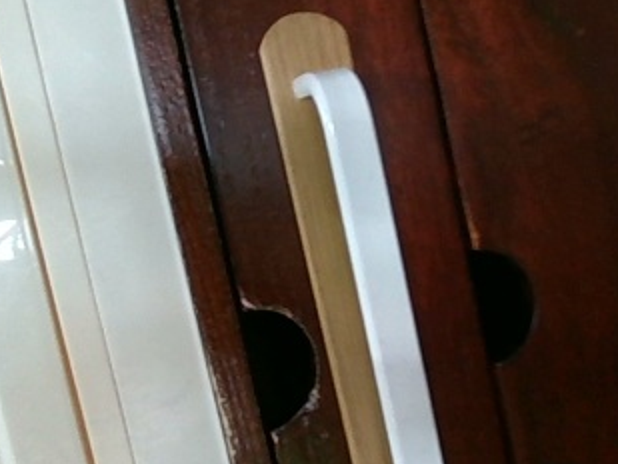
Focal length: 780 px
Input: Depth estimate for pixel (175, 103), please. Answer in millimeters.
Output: 244 millimeters, roughly.
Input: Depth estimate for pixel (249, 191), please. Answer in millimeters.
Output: 252 millimeters, roughly.
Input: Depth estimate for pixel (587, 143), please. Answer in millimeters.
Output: 273 millimeters, roughly.
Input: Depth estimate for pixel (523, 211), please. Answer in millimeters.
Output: 270 millimeters, roughly.
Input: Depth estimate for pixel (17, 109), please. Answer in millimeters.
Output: 237 millimeters, roughly.
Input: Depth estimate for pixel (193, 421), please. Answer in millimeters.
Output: 255 millimeters, roughly.
